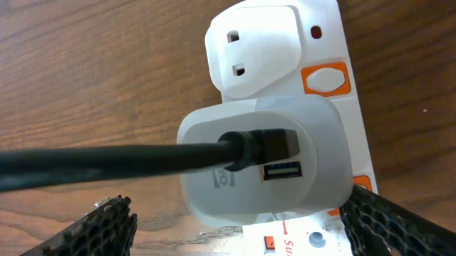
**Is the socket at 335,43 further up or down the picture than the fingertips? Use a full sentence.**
The socket at 335,43 is further up in the picture.

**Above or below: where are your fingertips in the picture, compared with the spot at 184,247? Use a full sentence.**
The fingertips appear above the spot at 184,247 in the picture.

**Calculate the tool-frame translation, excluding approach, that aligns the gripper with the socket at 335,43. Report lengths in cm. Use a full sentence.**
The sideways and vertical offset from the gripper's axis to the socket at 335,43 is 5.2 cm to the right and 6.2 cm up.

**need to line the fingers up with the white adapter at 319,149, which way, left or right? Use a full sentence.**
Relative to the gripper, the white adapter at 319,149 is on the right.

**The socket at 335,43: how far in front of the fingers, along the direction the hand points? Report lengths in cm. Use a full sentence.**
Along the gripper's pointing direction, the socket at 335,43 lies ahead of the fingertips by 4.4 cm.

